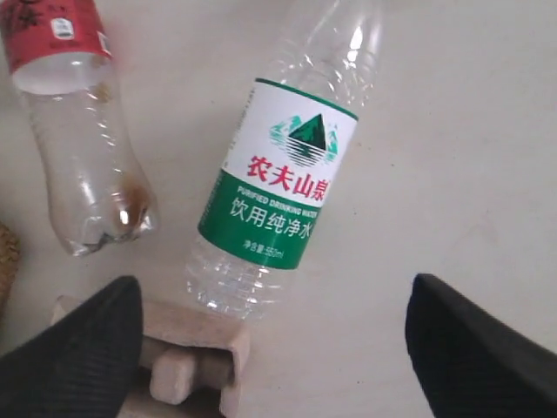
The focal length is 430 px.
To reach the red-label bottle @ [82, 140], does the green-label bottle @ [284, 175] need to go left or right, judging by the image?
left
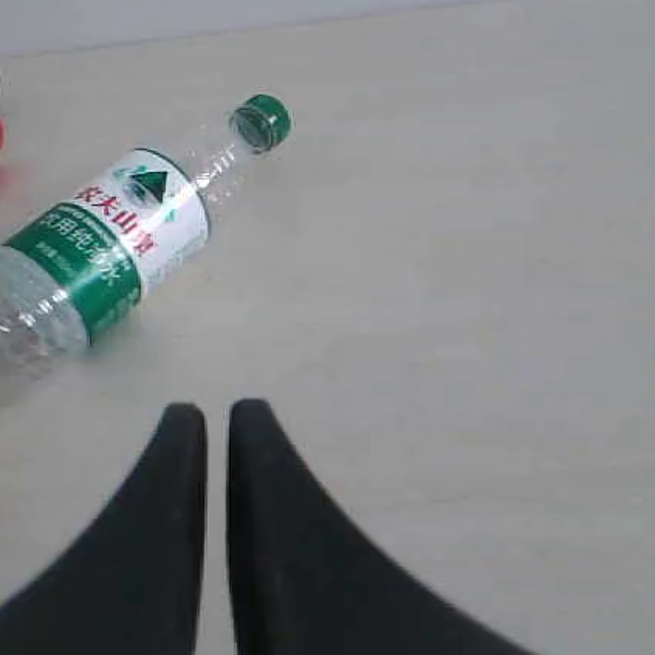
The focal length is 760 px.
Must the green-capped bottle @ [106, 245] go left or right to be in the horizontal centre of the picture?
right
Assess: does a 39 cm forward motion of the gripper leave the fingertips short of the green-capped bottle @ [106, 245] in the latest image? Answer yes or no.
No
